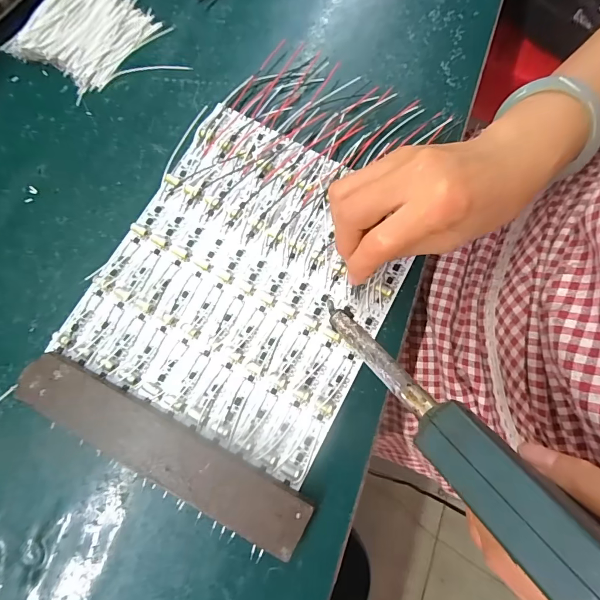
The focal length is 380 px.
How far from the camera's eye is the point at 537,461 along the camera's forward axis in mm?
192

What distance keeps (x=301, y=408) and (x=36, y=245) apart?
0.746 ft

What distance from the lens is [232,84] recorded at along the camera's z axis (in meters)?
0.320

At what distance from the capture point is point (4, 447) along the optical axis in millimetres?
248

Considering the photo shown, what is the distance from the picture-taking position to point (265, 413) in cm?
25.5

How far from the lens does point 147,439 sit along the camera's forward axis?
237mm

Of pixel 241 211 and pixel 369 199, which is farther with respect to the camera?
pixel 241 211

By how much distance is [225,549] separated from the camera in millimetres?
234

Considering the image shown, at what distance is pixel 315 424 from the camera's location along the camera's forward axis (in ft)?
0.835

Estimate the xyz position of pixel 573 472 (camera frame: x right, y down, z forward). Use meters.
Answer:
(0.131, 0.083, 0.180)

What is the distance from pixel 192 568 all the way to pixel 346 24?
429mm

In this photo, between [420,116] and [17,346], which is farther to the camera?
[420,116]

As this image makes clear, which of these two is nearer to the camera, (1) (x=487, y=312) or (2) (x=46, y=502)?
(2) (x=46, y=502)

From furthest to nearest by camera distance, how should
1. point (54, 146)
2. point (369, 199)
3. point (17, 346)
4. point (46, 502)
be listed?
point (54, 146) > point (17, 346) > point (46, 502) > point (369, 199)

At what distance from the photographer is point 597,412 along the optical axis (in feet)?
0.642

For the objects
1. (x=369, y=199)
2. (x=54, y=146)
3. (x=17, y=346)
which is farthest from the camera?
(x=54, y=146)

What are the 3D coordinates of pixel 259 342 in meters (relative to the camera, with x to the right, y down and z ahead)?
(-0.028, 0.030, 0.267)

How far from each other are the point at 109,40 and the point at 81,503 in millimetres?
359

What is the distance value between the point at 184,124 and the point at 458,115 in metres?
0.225

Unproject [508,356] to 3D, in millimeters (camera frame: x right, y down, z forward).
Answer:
(157, 43, 285)

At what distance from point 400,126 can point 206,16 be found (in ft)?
0.657

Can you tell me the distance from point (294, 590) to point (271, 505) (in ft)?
0.182

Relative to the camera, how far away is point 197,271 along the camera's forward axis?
0.914 feet
